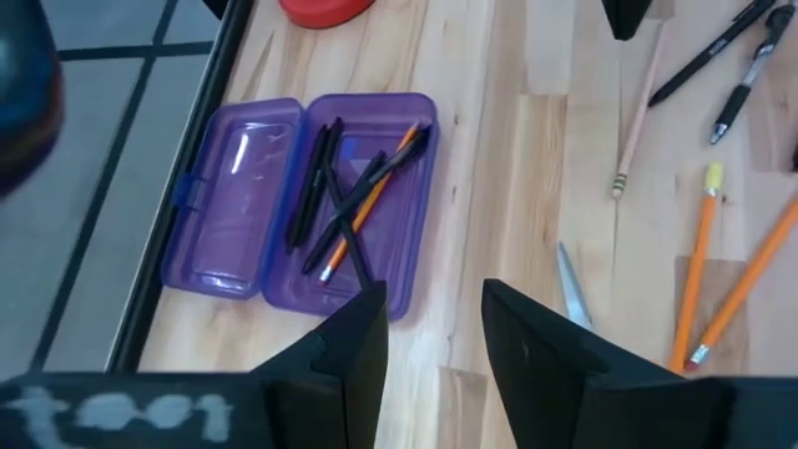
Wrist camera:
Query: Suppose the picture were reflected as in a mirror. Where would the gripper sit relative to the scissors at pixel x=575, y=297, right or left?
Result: right
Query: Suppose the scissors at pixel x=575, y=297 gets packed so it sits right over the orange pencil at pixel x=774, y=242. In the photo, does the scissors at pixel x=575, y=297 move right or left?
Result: right
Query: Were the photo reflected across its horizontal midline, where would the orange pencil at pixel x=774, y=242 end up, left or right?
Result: right
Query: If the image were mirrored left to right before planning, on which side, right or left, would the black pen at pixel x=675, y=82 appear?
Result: left
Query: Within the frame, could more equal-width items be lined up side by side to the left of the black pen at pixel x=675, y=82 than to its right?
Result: yes
